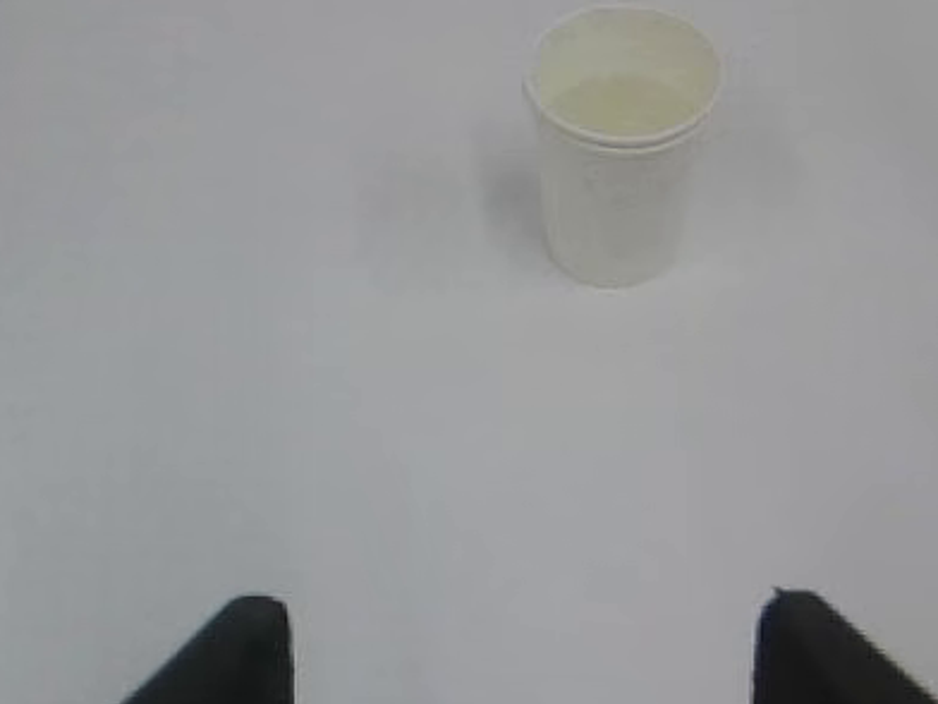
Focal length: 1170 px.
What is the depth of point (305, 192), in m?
0.499
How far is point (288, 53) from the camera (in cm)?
55.7
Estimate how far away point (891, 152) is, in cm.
50.2
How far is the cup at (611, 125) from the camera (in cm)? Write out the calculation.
Real span ≈ 10.3 cm
Edges: (573, 277), (641, 7)
Span in the image = √((641 - 573)² + (277 - 7)²) = 278 px
Distance = focal length · real span / span in the image = 1170 · 10.3 / 278 = 43.3 cm
